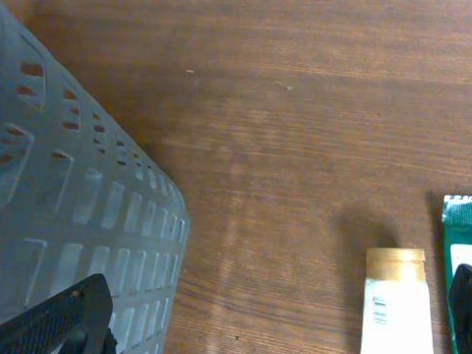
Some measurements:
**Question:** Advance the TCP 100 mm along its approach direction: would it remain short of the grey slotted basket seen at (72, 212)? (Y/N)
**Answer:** N.

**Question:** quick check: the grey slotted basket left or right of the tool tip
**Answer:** left

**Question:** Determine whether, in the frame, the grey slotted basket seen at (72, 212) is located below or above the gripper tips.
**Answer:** Above.

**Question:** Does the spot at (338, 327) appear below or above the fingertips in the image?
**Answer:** Below.

